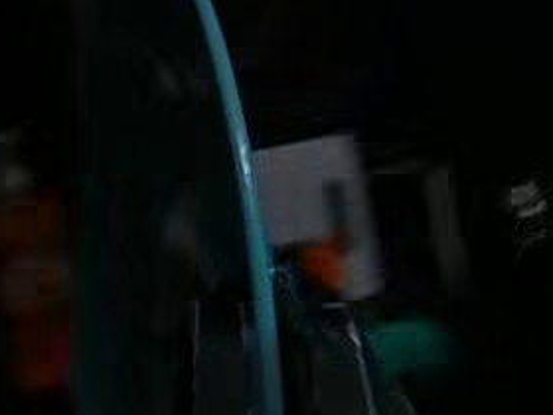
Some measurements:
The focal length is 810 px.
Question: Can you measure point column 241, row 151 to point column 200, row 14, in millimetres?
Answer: approximately 24 mm

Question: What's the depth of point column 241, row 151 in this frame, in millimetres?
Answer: approximately 108 mm

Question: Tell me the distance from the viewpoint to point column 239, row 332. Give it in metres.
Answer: approximately 0.090 m

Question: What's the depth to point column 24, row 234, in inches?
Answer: approximately 32.1 in

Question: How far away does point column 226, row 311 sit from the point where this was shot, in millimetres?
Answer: approximately 93 mm

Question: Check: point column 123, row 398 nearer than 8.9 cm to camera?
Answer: no

